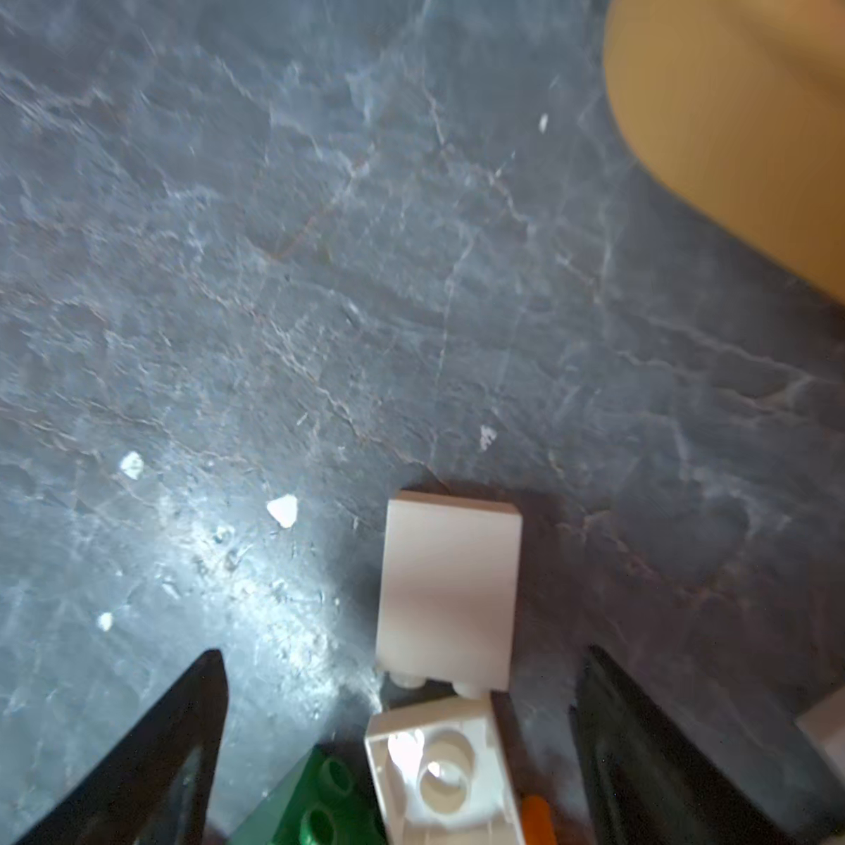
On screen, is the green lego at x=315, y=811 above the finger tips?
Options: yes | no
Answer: no
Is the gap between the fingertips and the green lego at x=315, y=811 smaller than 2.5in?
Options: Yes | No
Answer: Yes
